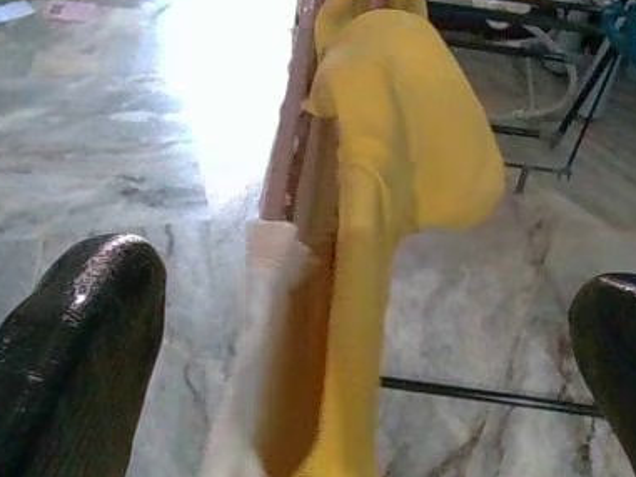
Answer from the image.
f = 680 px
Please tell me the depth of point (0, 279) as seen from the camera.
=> Roughly 115.6 centimetres.
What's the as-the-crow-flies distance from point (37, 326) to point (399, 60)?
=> The distance is about 18.7 centimetres.
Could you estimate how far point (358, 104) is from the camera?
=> It's about 22.3 centimetres away.
